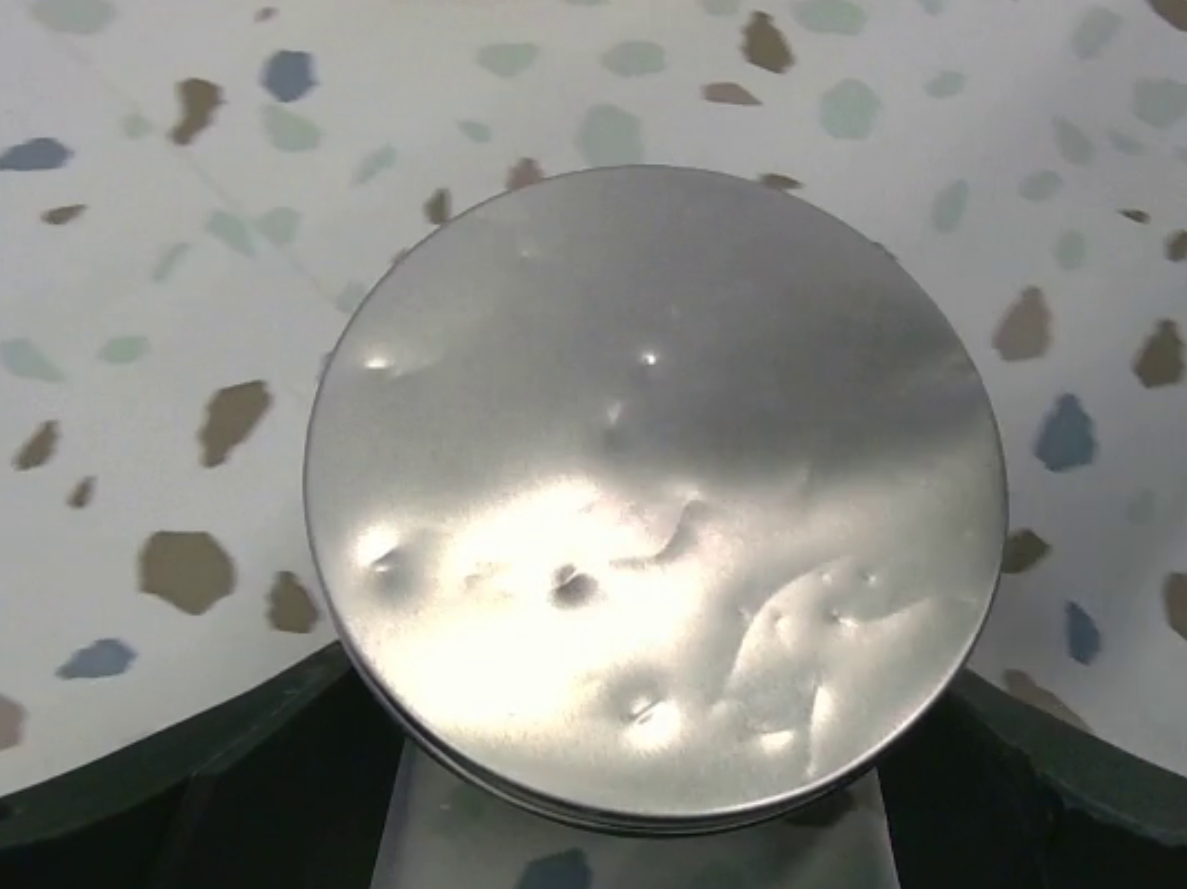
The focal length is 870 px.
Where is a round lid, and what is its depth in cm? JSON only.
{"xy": [659, 490], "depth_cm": 9.7}
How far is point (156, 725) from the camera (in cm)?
14.7
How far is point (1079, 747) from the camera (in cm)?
9.0
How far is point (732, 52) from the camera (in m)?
0.212
